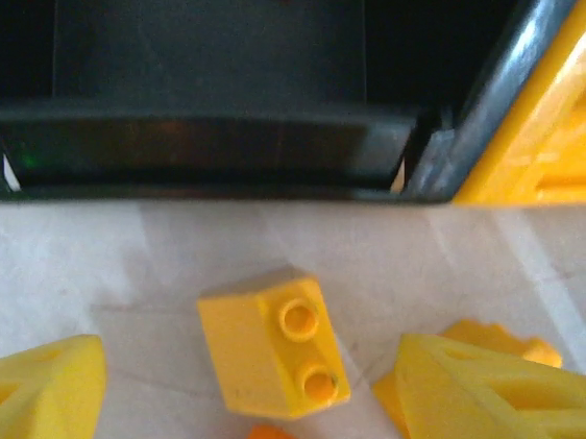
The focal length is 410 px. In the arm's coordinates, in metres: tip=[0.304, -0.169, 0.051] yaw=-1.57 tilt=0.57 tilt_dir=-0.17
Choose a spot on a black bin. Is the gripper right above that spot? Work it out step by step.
Black bin: at (200, 148)
Going straight down, the gripper lands at: (245, 347)
Offset right in the picture ≈ -0.011 m
Offset up in the picture ≈ 0.046 m
Picture right, in the arm's axes = (cos(yaw), sin(yaw)) = (cos(-1.57), sin(-1.57)) = (0.001, -1.000)
Picture up, in the arm's axes = (-sin(yaw), cos(yaw)) = (1.000, 0.001)
Move = offset right × picture right + offset up × picture up = -0.011 × (0.001, -1.000) + 0.046 × (1.000, 0.001) = (0.046, 0.011) m
Target = tip + move = (0.304, -0.169) + (0.046, 0.011) = (0.350, -0.158) m
Length of the move = √(0.046² + 0.011²) = 0.047 m
Lined up (within 0.02 m)? 0.047 ≥ 0.02, so no
